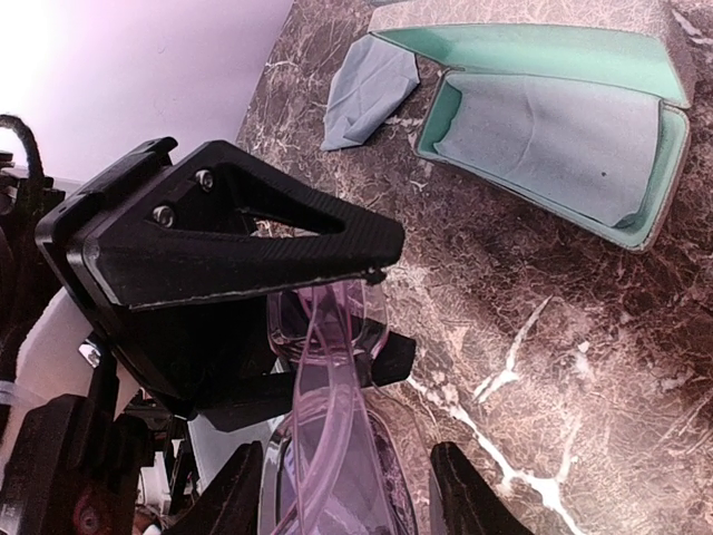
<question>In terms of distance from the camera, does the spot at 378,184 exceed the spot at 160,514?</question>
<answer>No</answer>
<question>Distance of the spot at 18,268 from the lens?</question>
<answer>12.9 cm</answer>
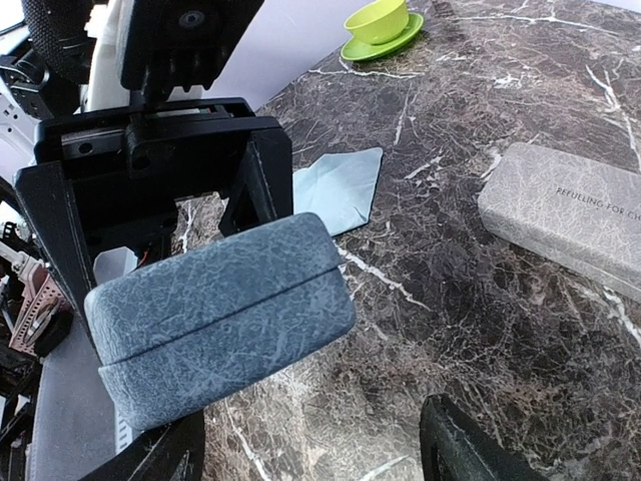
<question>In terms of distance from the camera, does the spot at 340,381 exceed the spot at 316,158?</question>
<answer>No</answer>
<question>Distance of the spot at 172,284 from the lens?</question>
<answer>6.9 cm</answer>
